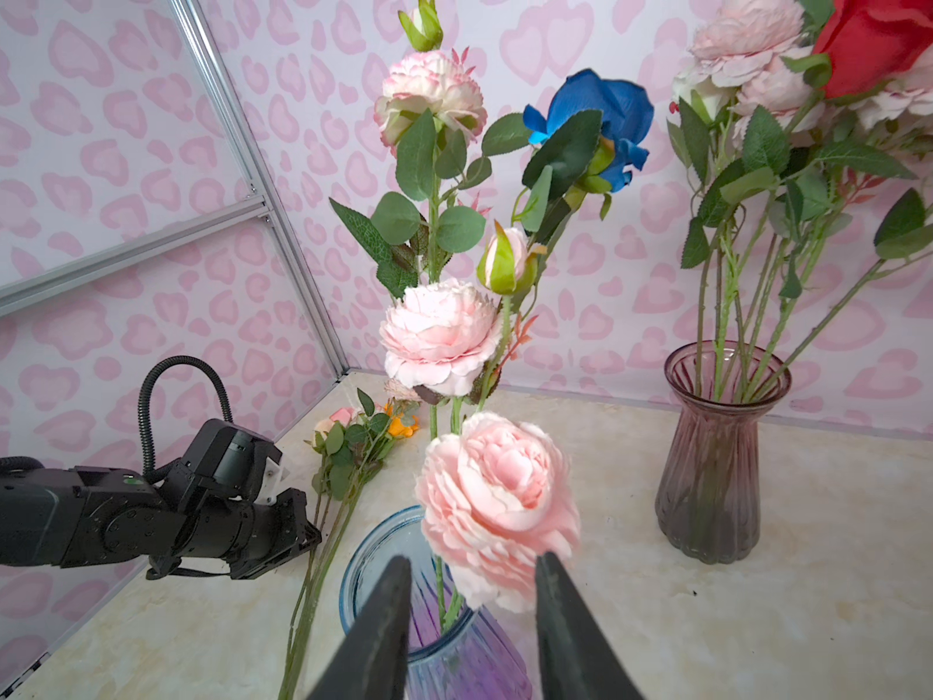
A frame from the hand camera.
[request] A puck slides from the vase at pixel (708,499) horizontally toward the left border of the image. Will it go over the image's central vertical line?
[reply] yes
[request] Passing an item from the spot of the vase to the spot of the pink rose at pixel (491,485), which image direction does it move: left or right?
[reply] left
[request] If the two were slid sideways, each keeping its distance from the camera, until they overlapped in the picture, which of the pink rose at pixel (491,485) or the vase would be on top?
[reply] the pink rose
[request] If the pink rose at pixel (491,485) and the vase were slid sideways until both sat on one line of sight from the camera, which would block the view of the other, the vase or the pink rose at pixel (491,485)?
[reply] the pink rose
